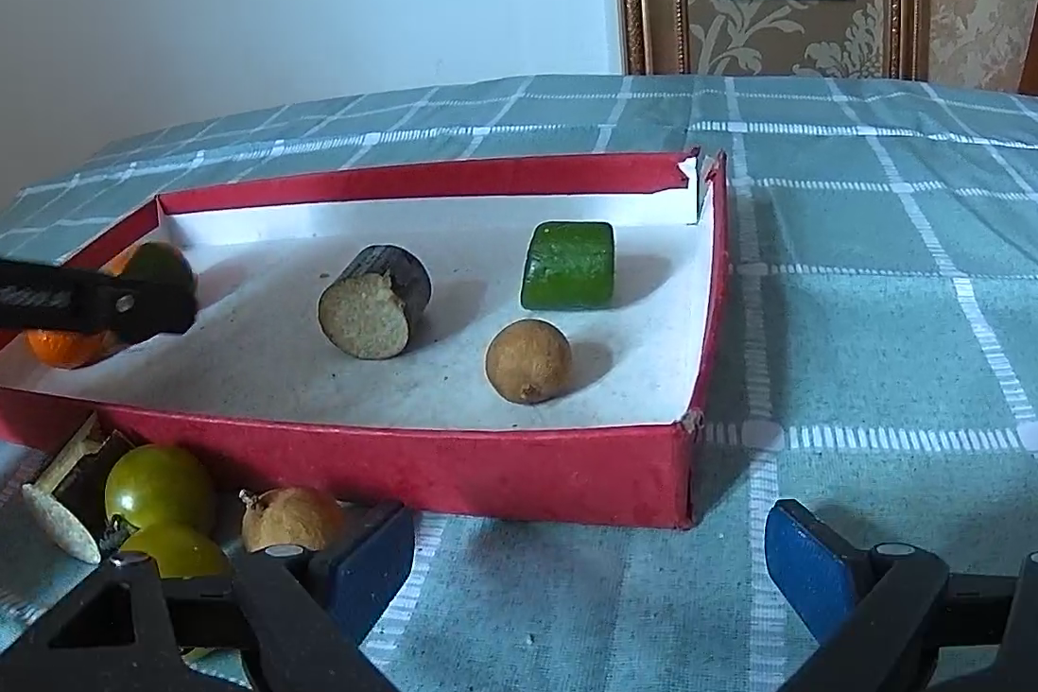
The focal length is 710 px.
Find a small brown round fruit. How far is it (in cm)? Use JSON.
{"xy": [527, 355], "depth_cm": 21.2}
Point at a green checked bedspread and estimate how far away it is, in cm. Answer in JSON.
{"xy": [973, 355], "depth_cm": 22.7}
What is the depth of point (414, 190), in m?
0.34
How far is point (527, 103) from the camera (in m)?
0.55
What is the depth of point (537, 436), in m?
0.16
